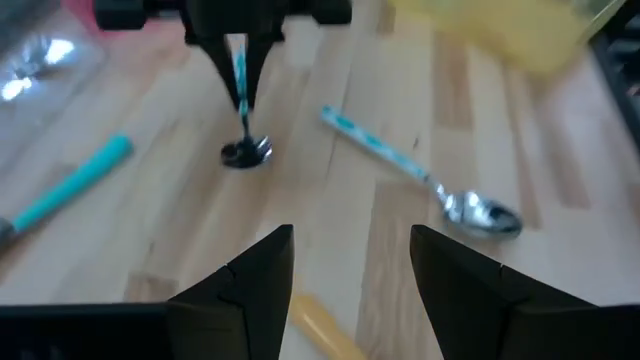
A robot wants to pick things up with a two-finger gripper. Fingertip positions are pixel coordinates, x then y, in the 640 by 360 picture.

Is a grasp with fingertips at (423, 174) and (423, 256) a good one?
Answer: No

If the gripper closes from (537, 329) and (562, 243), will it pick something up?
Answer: No

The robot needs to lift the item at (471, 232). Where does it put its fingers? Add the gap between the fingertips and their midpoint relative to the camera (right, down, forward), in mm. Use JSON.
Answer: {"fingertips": [[448, 253], [500, 191]], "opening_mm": 76, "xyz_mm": [120, 29, 252]}

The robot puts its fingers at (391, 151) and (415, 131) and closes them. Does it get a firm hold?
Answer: No

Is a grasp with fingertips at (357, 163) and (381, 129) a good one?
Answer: Yes

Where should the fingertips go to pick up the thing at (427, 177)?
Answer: [[358, 156], [381, 137]]

